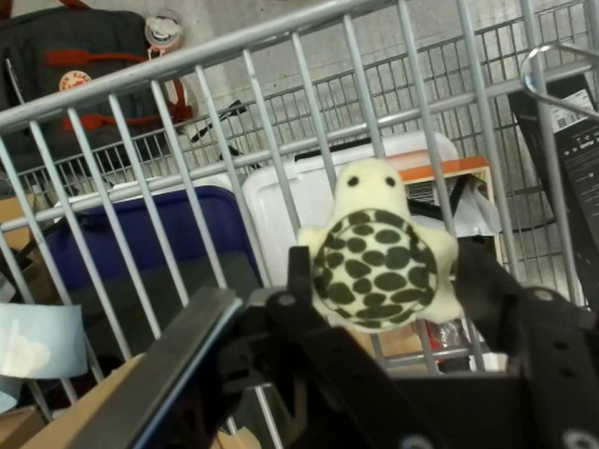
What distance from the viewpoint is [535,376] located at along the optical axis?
0.096 metres

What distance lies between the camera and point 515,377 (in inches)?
3.99

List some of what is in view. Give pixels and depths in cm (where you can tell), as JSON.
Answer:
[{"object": "grey metal wire shelf", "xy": [151, 70]}, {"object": "cream plush turtle", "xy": [373, 267], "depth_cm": 15.9}]

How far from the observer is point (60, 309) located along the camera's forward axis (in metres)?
0.200

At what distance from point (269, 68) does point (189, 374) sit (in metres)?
0.850

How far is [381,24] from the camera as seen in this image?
0.824 m

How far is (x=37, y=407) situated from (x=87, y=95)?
0.165 m

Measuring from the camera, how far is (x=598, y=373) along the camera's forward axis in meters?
0.092

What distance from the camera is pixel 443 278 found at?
0.163 metres

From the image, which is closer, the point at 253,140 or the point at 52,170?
the point at 52,170

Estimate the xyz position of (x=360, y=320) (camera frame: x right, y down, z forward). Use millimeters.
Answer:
(22, 34, 162)

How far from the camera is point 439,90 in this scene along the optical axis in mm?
770

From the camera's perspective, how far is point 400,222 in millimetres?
159

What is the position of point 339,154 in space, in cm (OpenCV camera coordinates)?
(5.0, -8.9, 57.9)

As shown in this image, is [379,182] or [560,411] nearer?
[560,411]

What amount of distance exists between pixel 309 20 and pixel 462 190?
0.401 m

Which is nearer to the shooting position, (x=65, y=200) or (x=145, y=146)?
(x=65, y=200)

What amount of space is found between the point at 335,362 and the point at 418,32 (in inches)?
32.71
